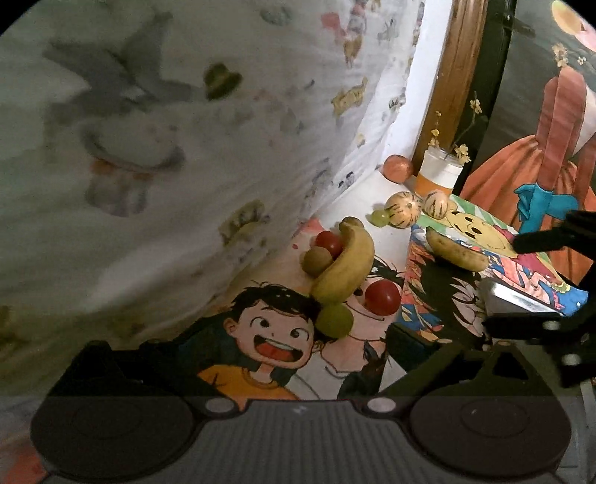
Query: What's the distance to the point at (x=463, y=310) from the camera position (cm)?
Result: 26.0
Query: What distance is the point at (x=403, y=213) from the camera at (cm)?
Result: 35.4
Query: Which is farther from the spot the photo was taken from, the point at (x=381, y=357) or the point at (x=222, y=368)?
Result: point at (x=381, y=357)
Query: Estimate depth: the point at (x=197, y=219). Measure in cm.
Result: 10.9
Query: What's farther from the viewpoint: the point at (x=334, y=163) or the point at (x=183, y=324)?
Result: point at (x=334, y=163)
